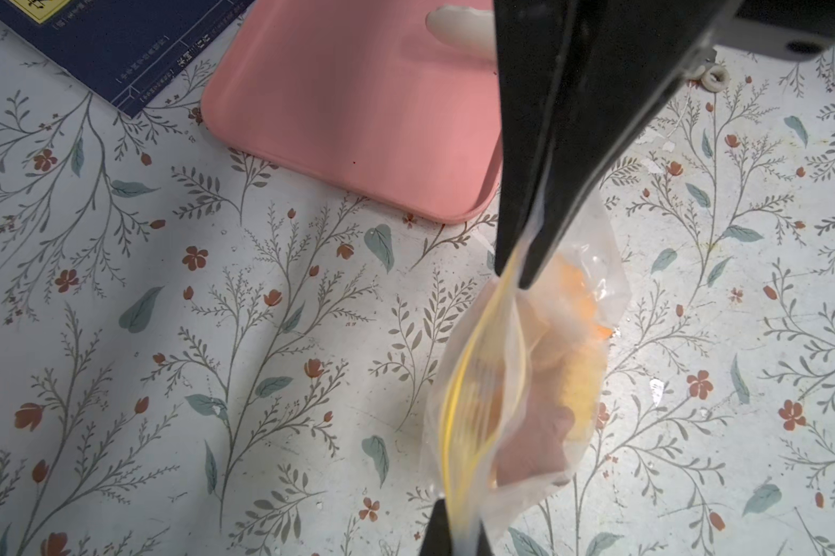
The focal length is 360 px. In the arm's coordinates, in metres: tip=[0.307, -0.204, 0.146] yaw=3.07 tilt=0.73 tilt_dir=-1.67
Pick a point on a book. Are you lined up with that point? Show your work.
Book: at (123, 48)
Where the gripper would land if it went straight down: (448, 459)
Error right in the image ≈ -0.240 m
Error up in the image ≈ 0.272 m
Image right, in the arm's axes = (cos(yaw), sin(yaw)) = (cos(3.07), sin(3.07)) = (-0.997, 0.072)
Image up, in the arm's axes = (-sin(yaw), cos(yaw)) = (-0.072, -0.997)
Move = error right × image right + error up × image up = -0.240 × (-0.997, 0.072) + 0.272 × (-0.072, -0.997) = (0.220, -0.288) m
Goal = tip + move = (0.307, -0.204) + (0.220, -0.288) = (0.527, -0.492) m
Length of the move = √(0.220² + (-0.288)²) = 0.362 m
Lined up (within 0.02 m)? 0.362 ≥ 0.02, so no
